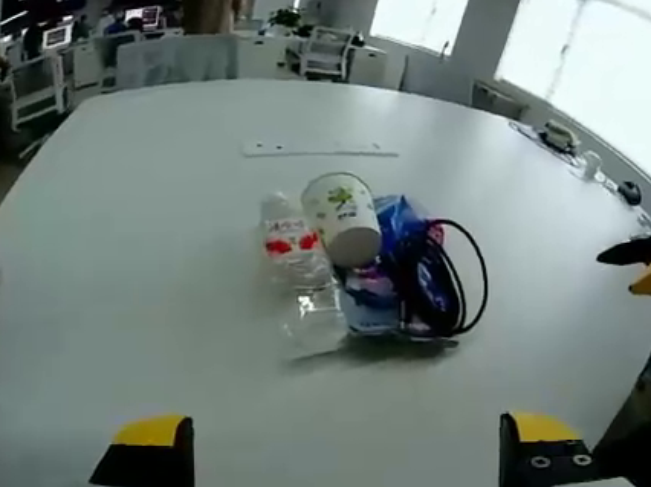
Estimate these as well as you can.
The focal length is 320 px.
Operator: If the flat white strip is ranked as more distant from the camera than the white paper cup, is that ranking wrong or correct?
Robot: correct
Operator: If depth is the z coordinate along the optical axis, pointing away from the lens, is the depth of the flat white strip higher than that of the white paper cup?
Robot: yes
